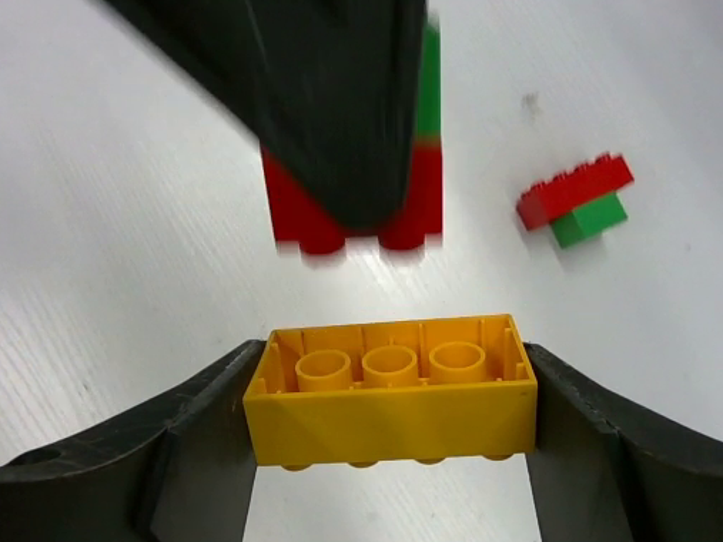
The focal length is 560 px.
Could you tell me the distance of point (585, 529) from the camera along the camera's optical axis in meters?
0.090

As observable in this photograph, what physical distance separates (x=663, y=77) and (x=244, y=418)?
0.383 meters

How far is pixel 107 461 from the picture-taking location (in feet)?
0.241

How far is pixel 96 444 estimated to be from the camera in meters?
0.083

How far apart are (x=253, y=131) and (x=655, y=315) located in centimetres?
33.4

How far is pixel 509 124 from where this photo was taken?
0.358 m

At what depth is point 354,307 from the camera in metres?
0.328

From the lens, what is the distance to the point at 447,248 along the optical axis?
1.116 ft

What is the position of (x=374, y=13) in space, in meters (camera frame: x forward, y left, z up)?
(0.078, -0.002, 0.036)

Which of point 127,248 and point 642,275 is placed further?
point 642,275

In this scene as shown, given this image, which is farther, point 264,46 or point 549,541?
point 549,541

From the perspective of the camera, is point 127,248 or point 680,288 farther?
point 680,288

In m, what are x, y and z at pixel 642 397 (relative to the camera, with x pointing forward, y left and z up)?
(0.337, -0.174, -0.078)

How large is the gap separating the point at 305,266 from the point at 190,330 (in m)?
0.073

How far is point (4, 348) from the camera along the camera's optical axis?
0.304 meters

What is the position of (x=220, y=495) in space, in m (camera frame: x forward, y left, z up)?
(0.109, 0.027, -0.043)

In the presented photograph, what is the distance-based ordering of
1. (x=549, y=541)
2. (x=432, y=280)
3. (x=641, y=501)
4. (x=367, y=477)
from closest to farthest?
(x=641, y=501) < (x=549, y=541) < (x=367, y=477) < (x=432, y=280)

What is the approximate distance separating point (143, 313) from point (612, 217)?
10.74 inches

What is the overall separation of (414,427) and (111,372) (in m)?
0.238

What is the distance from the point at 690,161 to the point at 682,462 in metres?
0.368

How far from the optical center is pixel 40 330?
0.308 m

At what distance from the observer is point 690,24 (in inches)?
15.27

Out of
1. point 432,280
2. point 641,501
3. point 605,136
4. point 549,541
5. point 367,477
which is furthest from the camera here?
point 605,136
